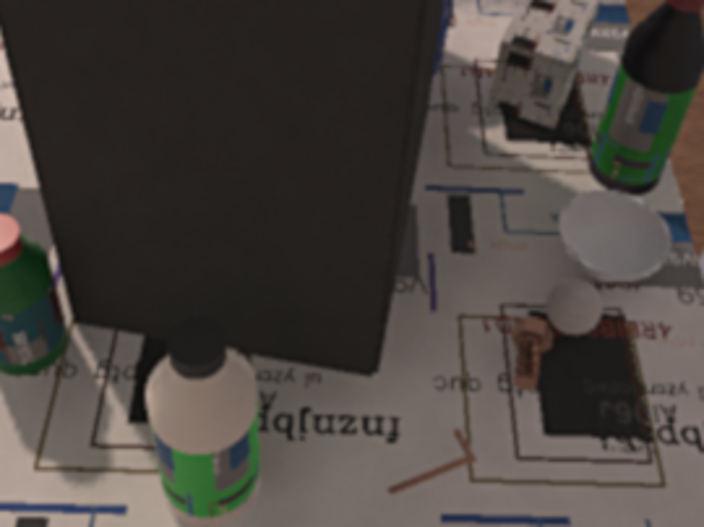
If I'm looking through this camera, how far away is the bolt at (530, 350)? Answer: 699 millimetres.
the depth at the bottle at (11, 298)? Answer: 626 millimetres.
For this image, is the bowl at (614, 236) less than 1200 millimetres away from the camera? Answer: Yes.
At what distance from the camera does the spot at (439, 280) appear? Answer: 754 millimetres.
Depth estimate for the spot at (233, 418), please. Answer: 550 millimetres.
